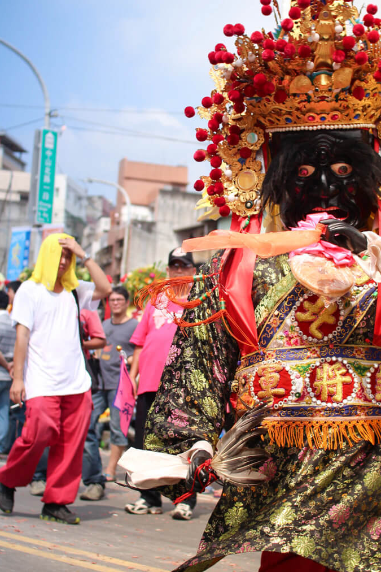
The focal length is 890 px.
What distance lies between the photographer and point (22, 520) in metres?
6.51

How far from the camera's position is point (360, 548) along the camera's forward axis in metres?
3.30

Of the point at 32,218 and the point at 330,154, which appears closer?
the point at 330,154

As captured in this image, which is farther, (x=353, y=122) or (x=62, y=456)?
(x=62, y=456)

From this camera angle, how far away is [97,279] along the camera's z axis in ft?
23.8

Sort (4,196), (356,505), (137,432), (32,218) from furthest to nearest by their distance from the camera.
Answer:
(4,196) > (32,218) > (137,432) > (356,505)

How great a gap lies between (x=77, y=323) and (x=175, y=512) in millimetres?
1736

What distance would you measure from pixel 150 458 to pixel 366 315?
1.01 meters

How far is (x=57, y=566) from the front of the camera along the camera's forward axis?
4911 millimetres

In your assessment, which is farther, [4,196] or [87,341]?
[4,196]

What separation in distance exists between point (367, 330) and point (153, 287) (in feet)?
3.25

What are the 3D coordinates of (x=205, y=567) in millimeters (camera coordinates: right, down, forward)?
(56, 1071, 3406)

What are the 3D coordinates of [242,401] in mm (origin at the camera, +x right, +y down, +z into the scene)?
(215, 470, 3656)

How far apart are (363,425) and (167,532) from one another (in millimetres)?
3391

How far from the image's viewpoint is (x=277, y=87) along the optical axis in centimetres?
384

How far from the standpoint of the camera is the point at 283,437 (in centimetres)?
352

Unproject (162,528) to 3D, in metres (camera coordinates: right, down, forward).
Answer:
(-0.21, 1.81, 6.69)

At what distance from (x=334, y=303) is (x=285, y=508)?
81 centimetres

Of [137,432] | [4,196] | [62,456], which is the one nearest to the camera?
[62,456]

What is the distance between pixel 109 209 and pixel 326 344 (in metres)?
67.7

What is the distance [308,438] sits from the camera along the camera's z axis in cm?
347

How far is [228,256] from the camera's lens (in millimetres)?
3775

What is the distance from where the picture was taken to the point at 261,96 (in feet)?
12.8
